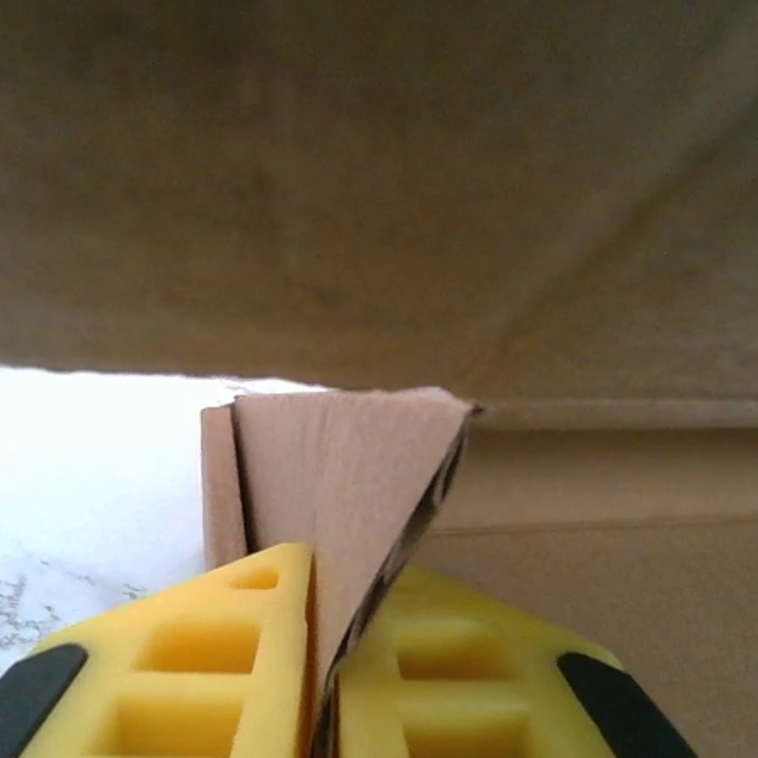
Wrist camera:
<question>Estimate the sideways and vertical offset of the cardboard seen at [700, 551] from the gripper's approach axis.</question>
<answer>13.1 cm to the right; 9.8 cm down.</answer>
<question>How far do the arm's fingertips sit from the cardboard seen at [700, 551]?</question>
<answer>19.3 cm.</answer>
